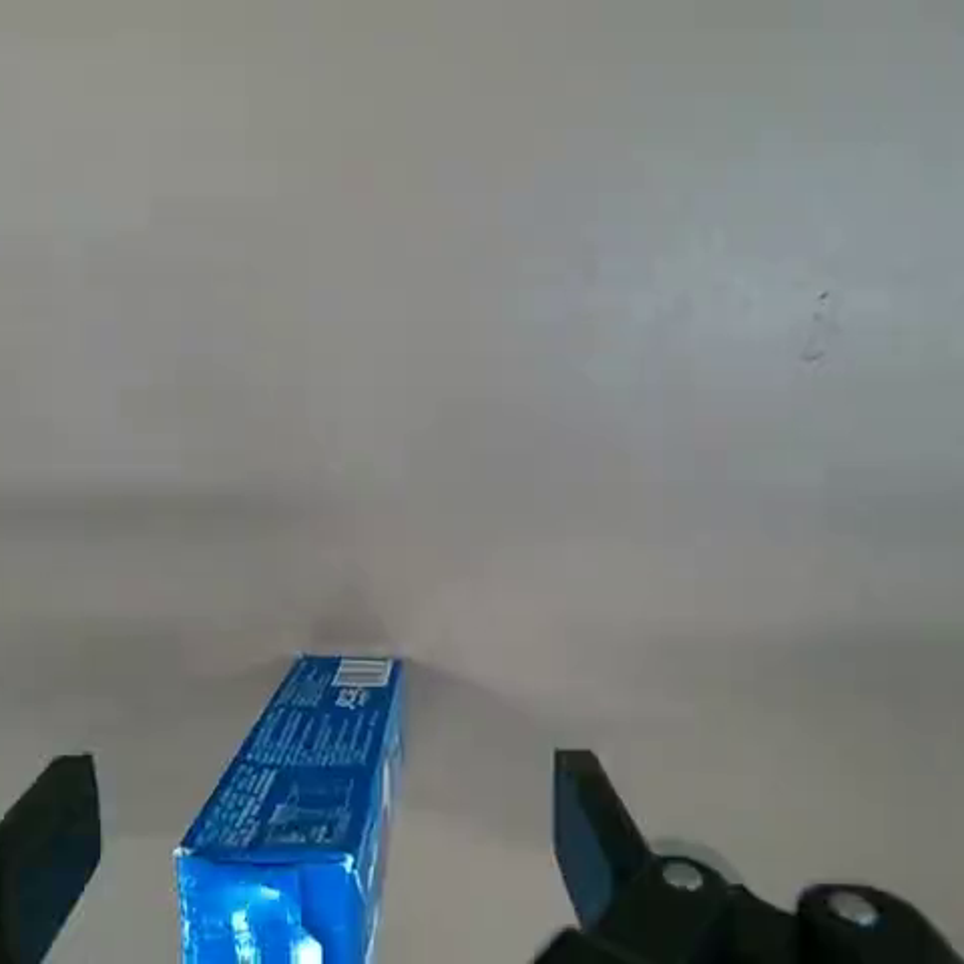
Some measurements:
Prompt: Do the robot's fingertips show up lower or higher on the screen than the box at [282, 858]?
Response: higher

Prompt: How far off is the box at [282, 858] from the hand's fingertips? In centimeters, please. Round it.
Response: 8 centimeters

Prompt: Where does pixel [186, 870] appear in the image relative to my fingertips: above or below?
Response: below

